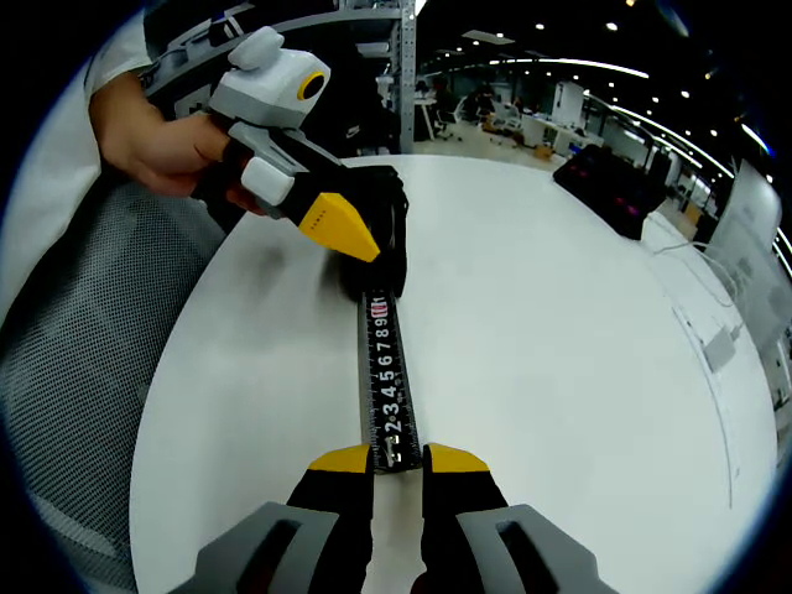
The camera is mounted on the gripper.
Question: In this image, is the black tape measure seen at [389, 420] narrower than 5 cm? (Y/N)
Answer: Y

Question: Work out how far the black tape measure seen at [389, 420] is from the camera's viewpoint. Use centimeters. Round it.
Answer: 12

